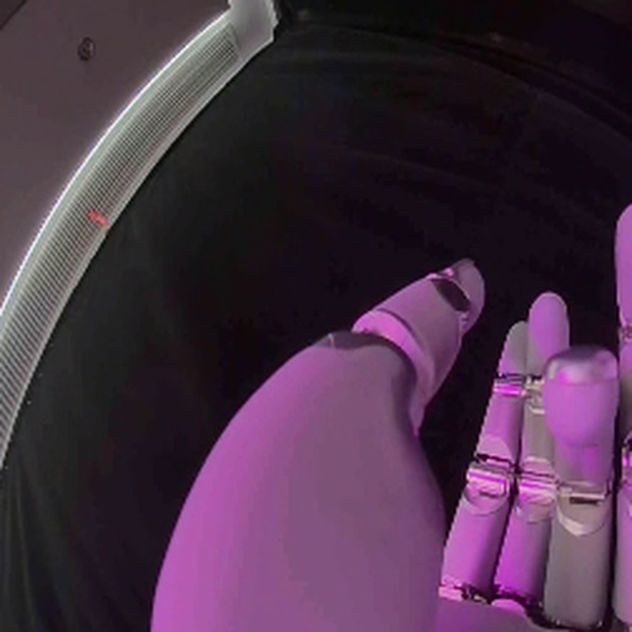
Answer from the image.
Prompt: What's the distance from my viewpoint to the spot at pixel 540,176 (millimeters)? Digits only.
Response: 695

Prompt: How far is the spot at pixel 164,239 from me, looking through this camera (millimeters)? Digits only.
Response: 1065

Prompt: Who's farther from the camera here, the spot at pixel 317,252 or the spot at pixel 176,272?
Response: spot at pixel 176,272

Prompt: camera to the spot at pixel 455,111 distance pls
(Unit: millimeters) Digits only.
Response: 878

